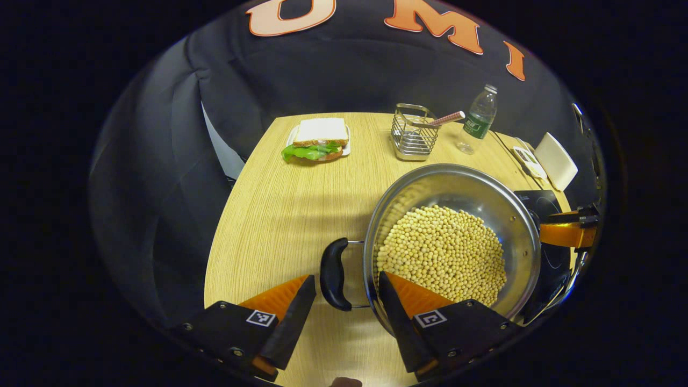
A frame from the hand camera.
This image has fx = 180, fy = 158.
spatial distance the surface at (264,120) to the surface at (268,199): 49.0 cm
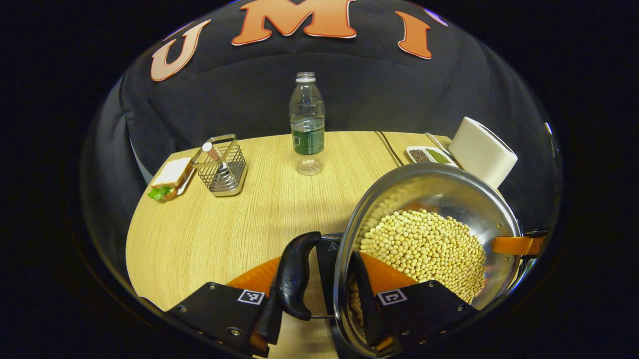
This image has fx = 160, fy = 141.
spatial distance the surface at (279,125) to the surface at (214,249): 44.8 cm
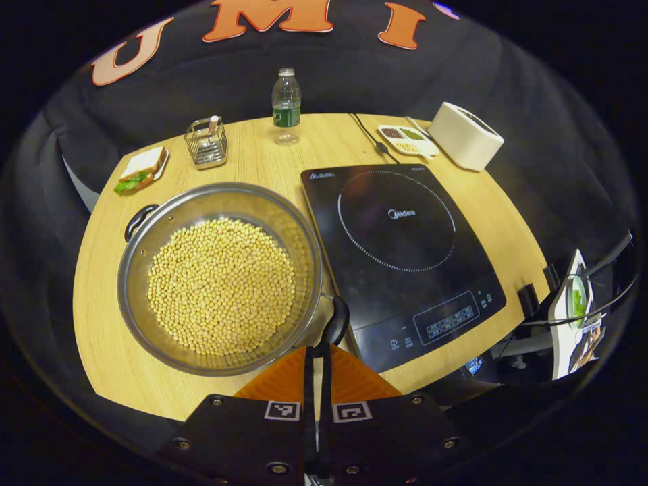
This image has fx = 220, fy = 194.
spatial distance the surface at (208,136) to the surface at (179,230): 23.4 cm
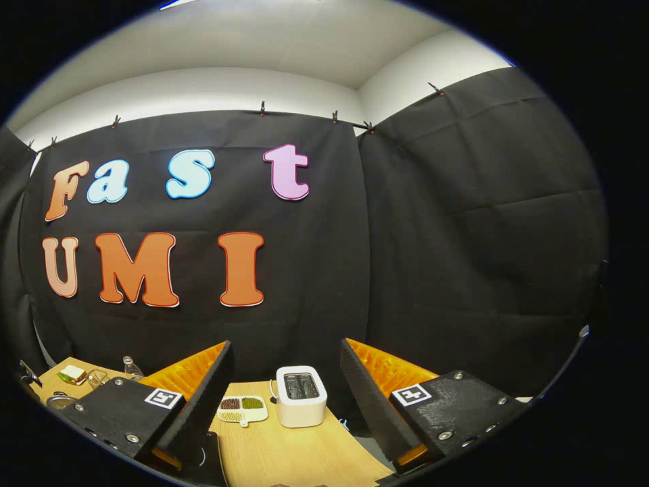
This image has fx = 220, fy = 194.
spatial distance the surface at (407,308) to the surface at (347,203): 69.4 cm
